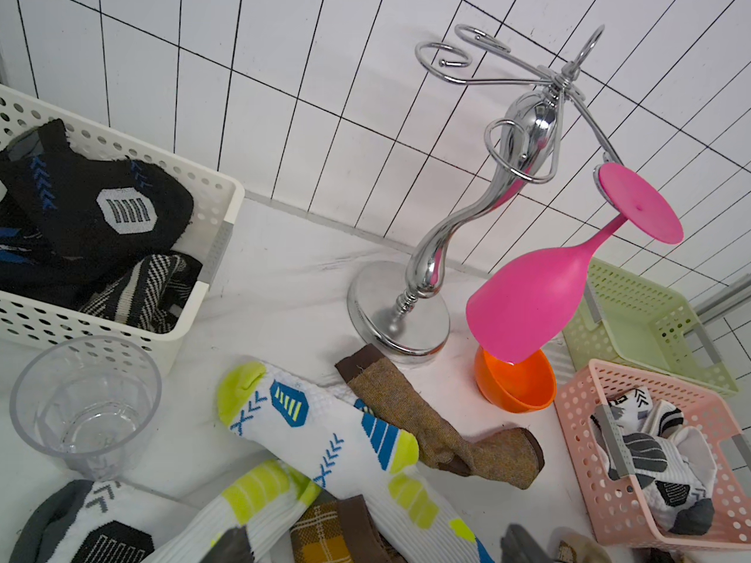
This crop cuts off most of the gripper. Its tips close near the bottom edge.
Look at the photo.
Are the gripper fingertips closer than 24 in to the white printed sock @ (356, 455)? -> yes
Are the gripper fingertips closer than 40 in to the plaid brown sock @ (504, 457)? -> yes
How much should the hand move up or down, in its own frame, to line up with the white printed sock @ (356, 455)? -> 7.7 in down
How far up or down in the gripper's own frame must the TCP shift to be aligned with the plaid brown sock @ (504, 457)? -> 9.7 in down
